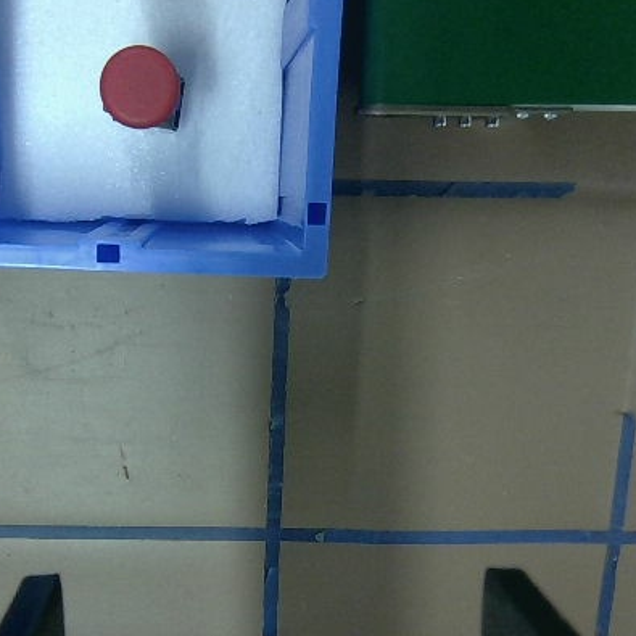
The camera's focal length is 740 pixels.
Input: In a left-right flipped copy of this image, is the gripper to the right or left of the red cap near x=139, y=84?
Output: left
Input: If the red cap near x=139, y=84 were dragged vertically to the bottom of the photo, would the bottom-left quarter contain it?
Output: yes
